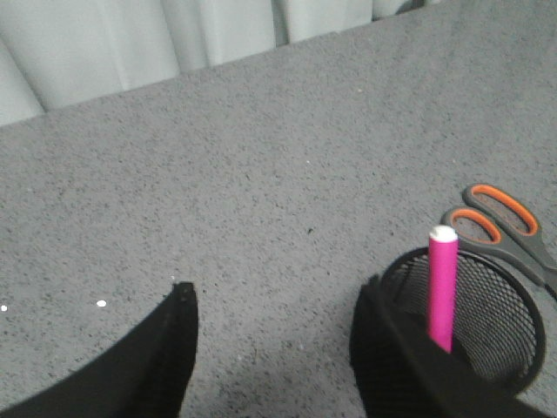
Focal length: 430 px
Left or right of the claw is the scissors handle near <528, 239>?
Easy: right.
How far ahead of the fingertips, along the approach axis, is the scissors handle near <528, 239>?
Approximately 9 inches.
